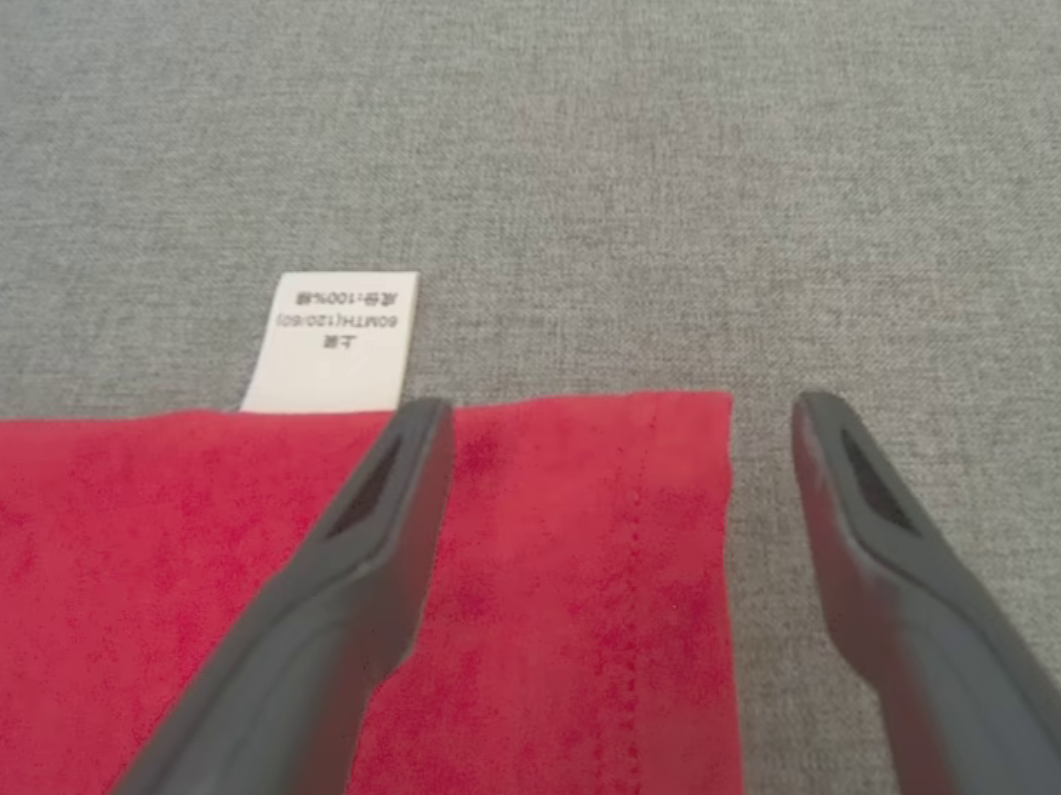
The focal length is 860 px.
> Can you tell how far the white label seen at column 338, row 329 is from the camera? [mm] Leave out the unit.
153
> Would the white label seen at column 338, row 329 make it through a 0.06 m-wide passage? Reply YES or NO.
YES
